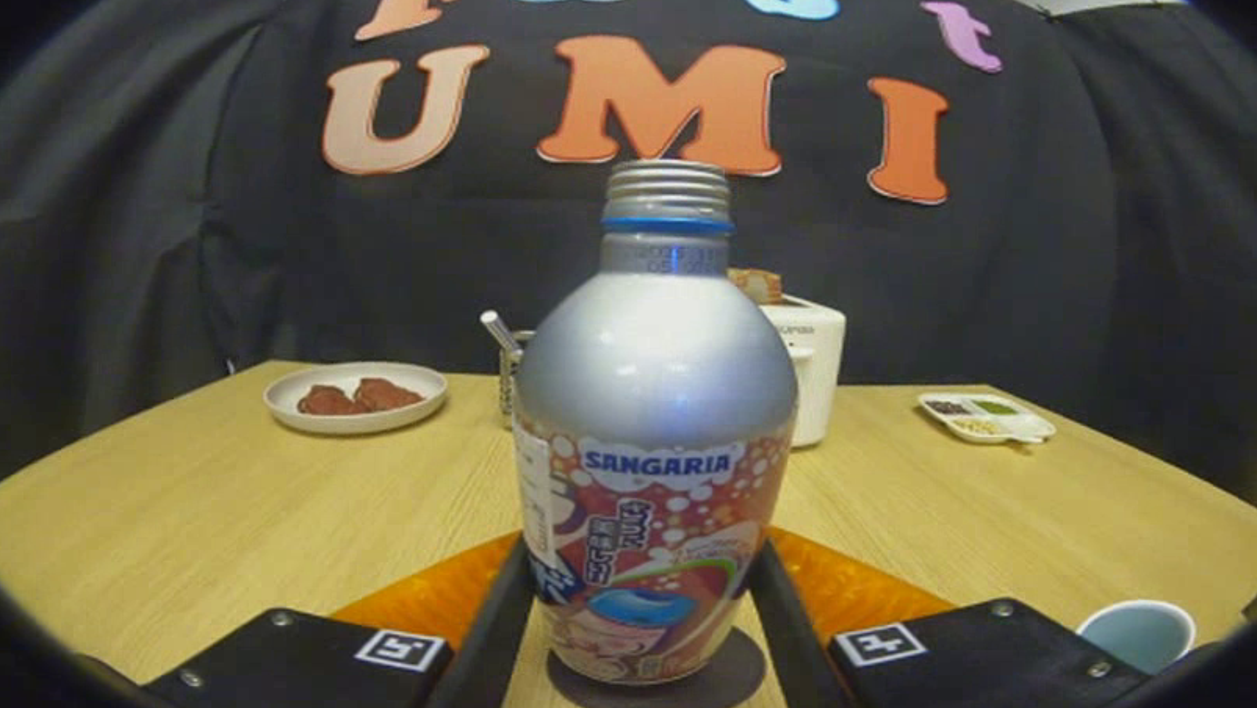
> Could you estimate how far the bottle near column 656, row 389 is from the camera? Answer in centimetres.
9.3
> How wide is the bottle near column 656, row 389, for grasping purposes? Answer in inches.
2.3
